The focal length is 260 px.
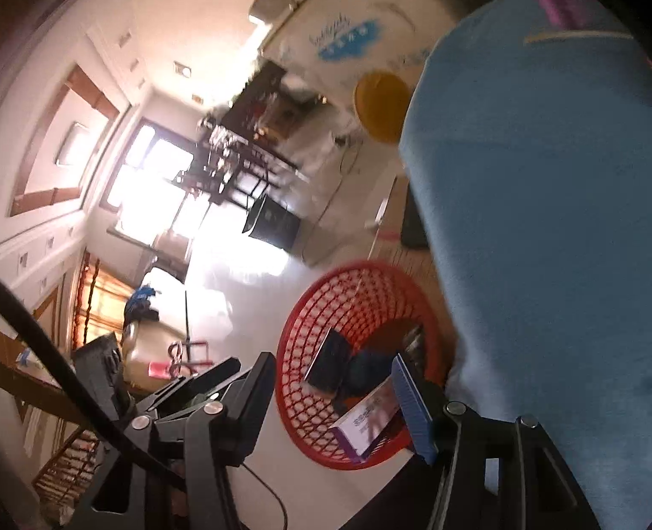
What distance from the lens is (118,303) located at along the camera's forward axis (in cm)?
312.1

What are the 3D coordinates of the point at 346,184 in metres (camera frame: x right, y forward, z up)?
(0.114, 1.410, 0.451)

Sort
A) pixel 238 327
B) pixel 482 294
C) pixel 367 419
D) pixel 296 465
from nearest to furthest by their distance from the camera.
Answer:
pixel 482 294 → pixel 367 419 → pixel 296 465 → pixel 238 327

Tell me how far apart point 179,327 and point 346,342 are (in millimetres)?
3414

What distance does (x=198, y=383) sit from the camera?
21.1 cm

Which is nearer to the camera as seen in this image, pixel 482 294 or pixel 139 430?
pixel 139 430

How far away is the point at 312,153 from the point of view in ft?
6.509

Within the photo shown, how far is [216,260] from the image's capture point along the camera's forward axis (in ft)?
9.712

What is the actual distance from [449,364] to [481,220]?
0.122 m

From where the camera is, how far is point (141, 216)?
3991 mm

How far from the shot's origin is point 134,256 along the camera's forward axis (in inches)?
155.07

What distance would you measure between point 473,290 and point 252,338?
1.633 m

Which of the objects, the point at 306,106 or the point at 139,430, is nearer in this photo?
the point at 139,430

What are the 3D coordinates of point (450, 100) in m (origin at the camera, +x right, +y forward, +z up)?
(0.125, 0.207, 0.172)

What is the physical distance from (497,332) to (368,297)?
228 millimetres

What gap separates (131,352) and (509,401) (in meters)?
3.145

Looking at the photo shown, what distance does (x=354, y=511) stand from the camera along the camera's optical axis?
61.6 centimetres

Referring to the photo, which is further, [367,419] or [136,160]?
[136,160]

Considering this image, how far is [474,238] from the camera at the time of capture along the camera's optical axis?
148 millimetres

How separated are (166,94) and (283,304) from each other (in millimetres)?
5099

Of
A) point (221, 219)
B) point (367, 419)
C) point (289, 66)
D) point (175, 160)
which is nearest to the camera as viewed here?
point (367, 419)

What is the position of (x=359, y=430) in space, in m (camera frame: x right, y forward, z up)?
(0.029, 0.191, -0.141)

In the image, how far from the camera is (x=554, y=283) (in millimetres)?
99
